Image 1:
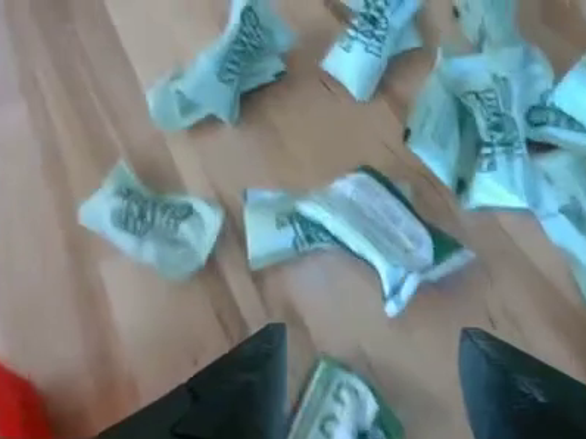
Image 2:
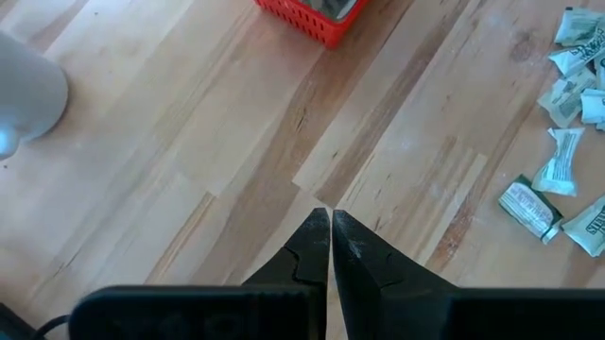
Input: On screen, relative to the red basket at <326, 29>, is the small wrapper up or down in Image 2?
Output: down
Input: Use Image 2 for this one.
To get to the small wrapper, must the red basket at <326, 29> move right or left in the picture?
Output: right
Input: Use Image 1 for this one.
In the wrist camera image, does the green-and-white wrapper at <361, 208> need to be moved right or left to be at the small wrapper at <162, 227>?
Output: left
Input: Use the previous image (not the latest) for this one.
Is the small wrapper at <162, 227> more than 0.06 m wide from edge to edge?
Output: no
